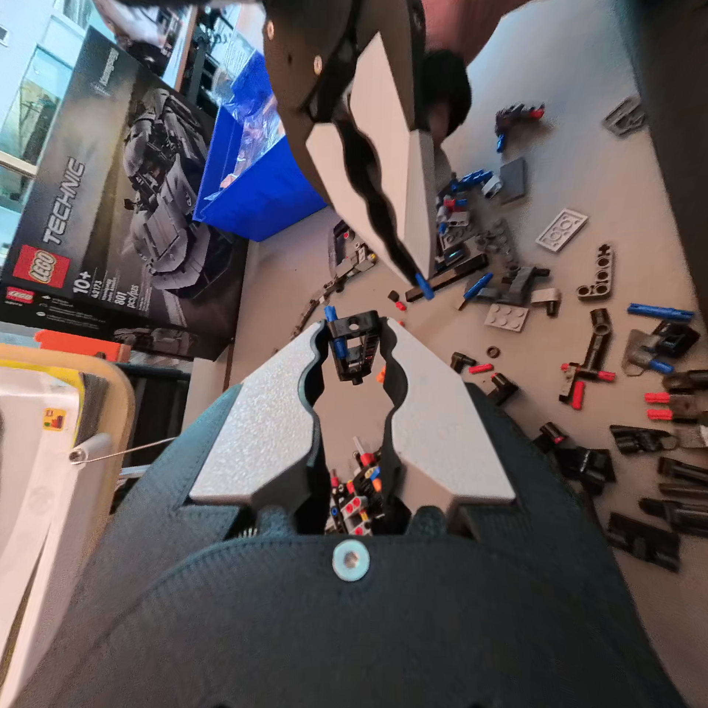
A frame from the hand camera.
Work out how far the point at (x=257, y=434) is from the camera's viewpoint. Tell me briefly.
About 7.6 cm.
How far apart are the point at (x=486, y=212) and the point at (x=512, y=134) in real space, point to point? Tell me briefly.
Straight line: 6.2 cm.
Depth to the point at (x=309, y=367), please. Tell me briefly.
About 10.1 cm.
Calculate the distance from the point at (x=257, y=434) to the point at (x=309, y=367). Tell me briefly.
3.1 cm
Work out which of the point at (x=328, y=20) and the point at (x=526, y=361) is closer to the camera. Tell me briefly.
The point at (x=328, y=20), it seems.
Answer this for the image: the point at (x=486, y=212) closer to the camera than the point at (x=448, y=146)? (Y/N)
Y.
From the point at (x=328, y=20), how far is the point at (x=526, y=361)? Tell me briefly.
About 20.4 cm apart.
